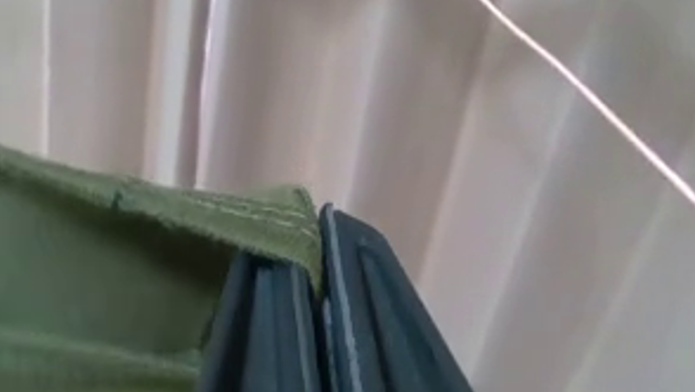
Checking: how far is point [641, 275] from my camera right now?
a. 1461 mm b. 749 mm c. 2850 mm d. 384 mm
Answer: b. 749 mm
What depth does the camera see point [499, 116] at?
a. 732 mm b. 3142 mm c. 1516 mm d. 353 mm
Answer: a. 732 mm
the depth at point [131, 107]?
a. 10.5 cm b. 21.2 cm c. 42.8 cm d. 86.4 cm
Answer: d. 86.4 cm
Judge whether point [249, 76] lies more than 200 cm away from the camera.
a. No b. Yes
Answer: a. No
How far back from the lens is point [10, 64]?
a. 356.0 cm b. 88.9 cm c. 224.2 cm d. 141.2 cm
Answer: b. 88.9 cm
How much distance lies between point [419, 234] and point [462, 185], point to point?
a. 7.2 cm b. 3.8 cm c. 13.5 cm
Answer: a. 7.2 cm
